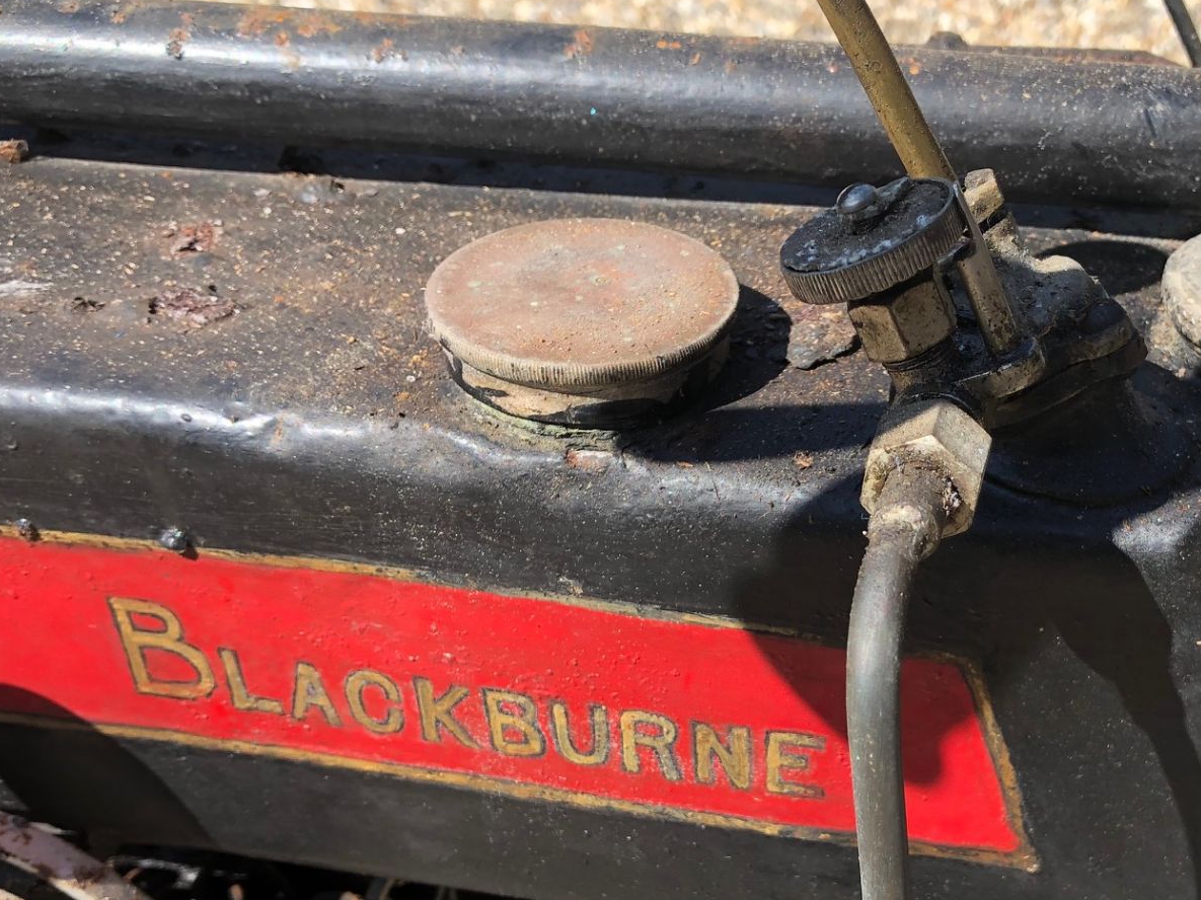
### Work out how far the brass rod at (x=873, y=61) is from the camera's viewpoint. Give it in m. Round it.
0.47m

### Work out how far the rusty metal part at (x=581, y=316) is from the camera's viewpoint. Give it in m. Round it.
0.53m

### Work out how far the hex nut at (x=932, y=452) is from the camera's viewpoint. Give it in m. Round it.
0.47m

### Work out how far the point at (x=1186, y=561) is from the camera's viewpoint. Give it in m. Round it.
0.50m

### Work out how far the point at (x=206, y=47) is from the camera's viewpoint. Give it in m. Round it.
0.63m

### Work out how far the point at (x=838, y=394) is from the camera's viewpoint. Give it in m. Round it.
0.54m

